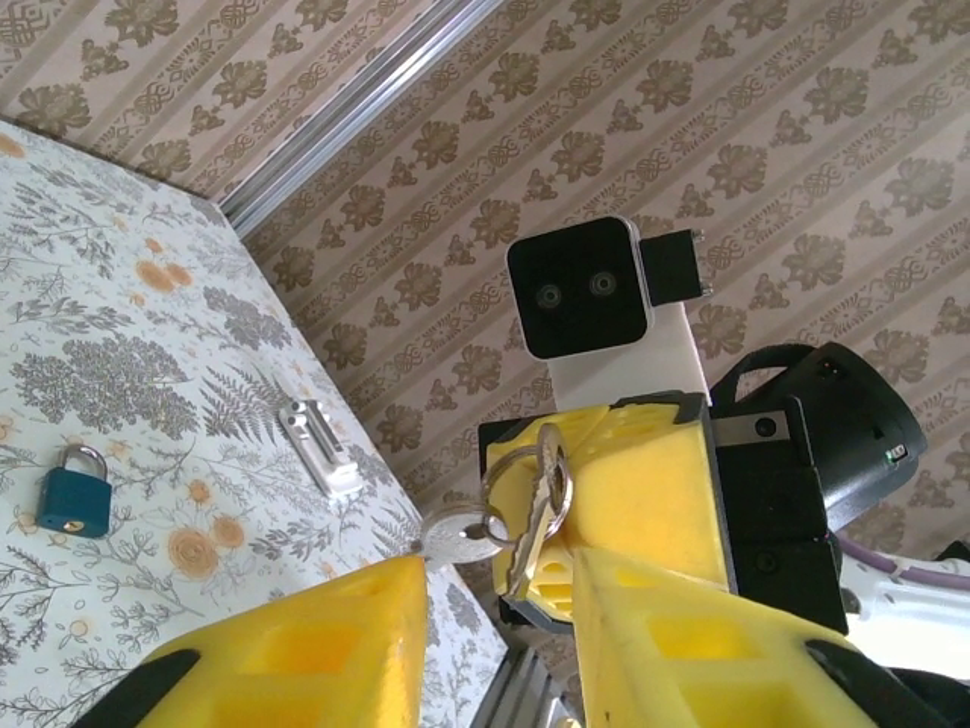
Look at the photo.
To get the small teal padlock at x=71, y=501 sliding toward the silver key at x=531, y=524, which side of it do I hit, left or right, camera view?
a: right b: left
b
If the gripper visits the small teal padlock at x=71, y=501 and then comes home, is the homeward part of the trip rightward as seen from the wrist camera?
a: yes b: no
a
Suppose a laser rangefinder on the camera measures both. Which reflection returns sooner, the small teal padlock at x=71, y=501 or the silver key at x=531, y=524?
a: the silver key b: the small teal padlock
a
